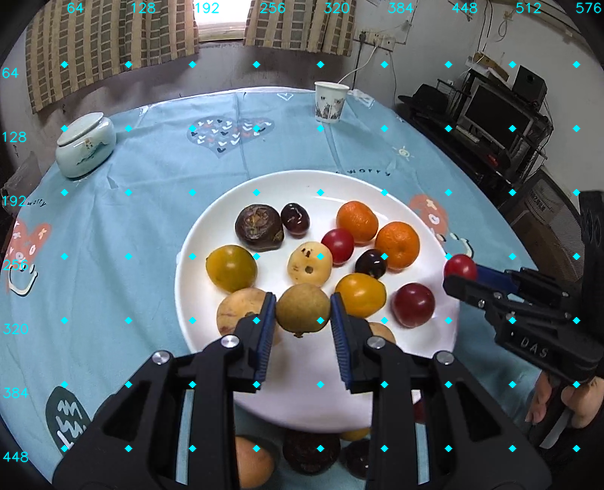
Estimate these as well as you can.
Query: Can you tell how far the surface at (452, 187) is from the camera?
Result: 338 millimetres
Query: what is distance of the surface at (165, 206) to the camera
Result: 245 millimetres
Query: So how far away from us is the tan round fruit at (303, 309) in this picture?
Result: 107 millimetres
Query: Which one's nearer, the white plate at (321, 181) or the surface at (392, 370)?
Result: the surface at (392, 370)
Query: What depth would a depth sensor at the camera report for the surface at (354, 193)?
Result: 264 millimetres
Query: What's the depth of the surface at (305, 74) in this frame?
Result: 906 millimetres
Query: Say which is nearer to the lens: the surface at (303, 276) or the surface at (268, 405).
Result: the surface at (268, 405)
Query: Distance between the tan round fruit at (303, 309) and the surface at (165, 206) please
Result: 229 millimetres
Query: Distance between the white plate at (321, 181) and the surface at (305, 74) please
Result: 966 millimetres
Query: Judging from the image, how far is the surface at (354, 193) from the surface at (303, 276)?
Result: 132 millimetres
